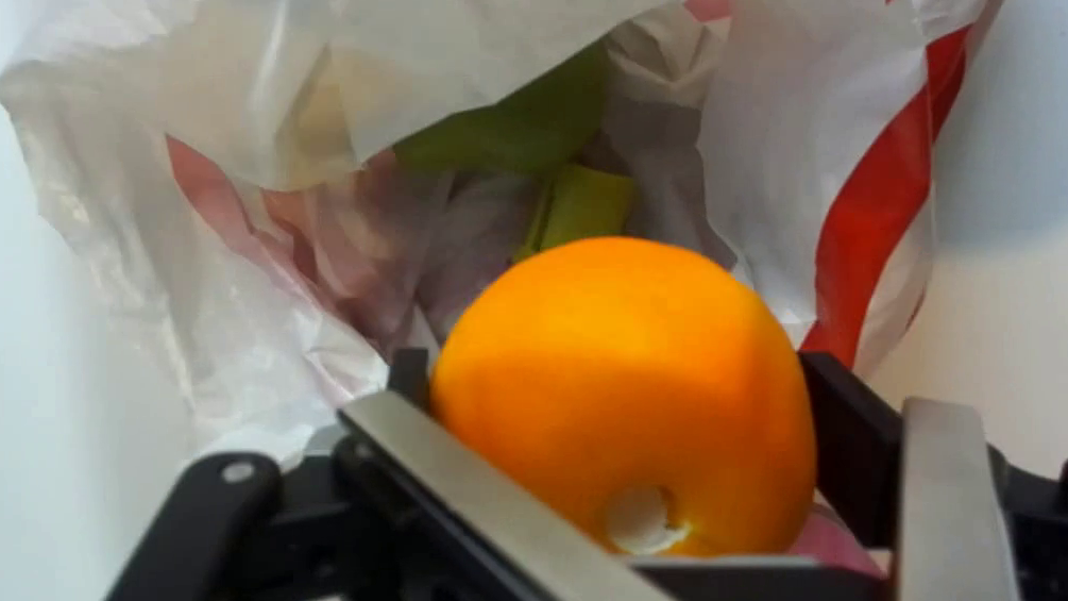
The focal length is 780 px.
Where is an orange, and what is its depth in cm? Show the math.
Position in the image: (622, 390)
Edges: (493, 282), (805, 514)
Size in the image = sqrt((805 - 493)^2 + (514 - 282)^2) = 389 px
Actual size: about 6.9 cm
Depth = focal length * actual size / size in the image = 780 * 6.9 / 389 = 13.8 cm
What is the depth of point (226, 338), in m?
0.367
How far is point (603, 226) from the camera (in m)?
0.318
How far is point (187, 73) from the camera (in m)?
0.260
